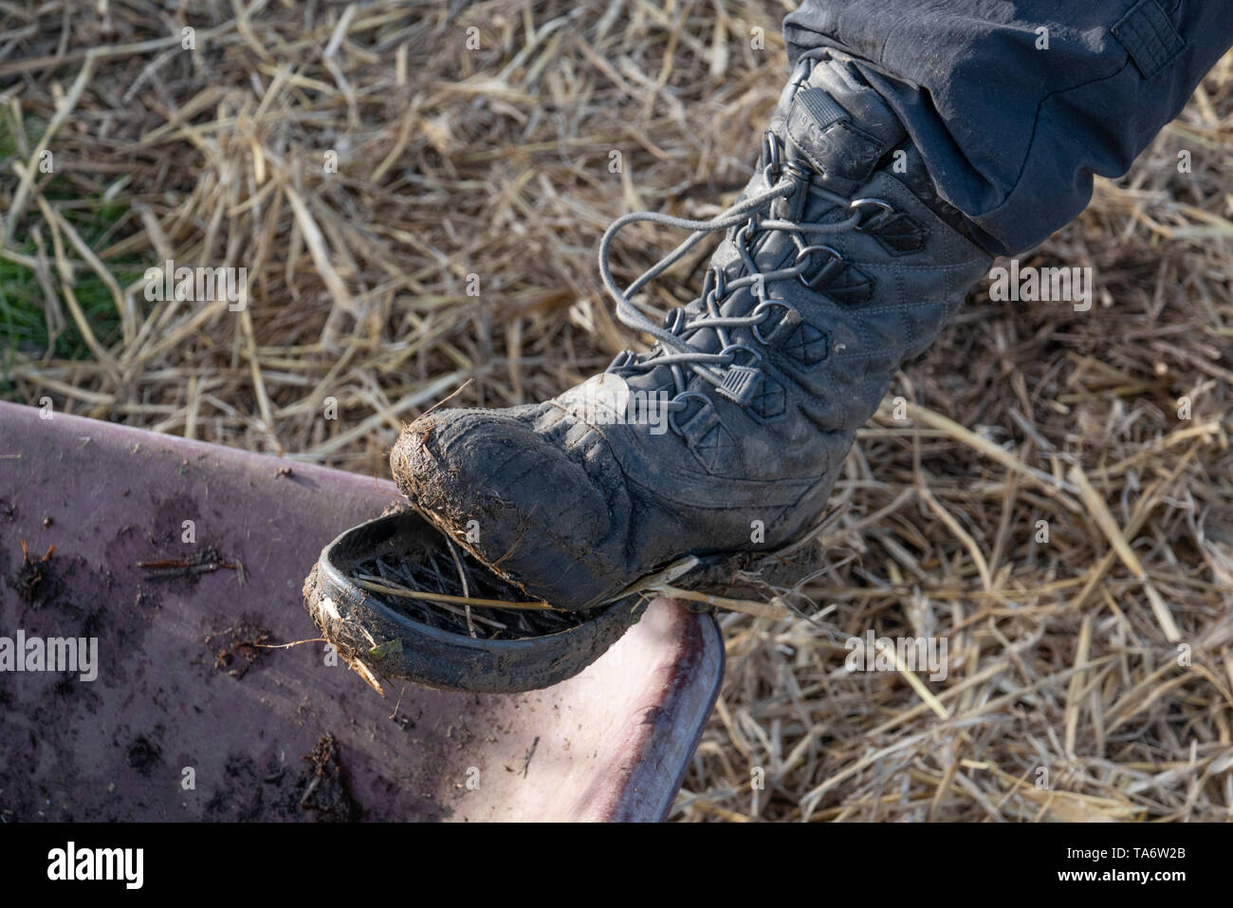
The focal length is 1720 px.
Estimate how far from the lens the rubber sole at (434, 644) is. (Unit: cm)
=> approximately 95.2 cm
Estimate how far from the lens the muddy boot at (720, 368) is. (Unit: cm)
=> approximately 107.2 cm
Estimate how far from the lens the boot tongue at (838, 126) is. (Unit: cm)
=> approximately 104.1 cm
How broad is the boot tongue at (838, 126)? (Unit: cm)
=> approximately 8.0 cm
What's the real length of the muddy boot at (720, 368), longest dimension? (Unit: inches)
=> approximately 14.2 in
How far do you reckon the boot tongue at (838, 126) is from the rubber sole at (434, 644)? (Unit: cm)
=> approximately 39.4 cm
